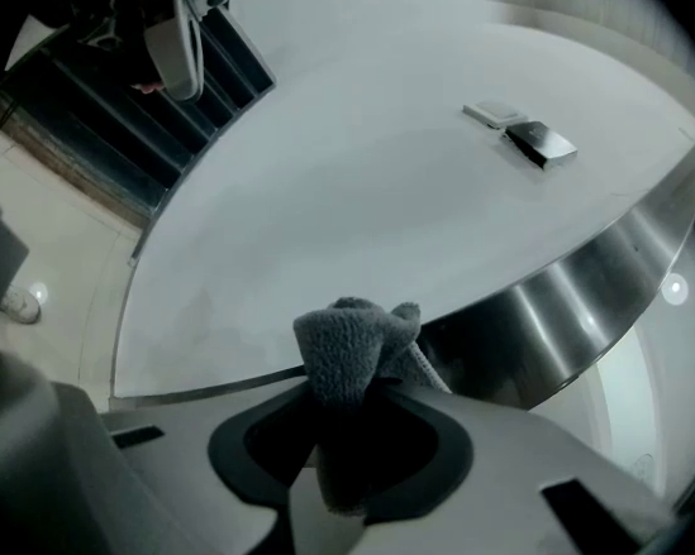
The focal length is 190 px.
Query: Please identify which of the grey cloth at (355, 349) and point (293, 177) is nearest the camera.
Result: That's the grey cloth at (355, 349).
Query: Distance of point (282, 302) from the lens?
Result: Somewhere near 20.9 centimetres.
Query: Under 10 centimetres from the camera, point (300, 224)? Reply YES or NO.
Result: NO
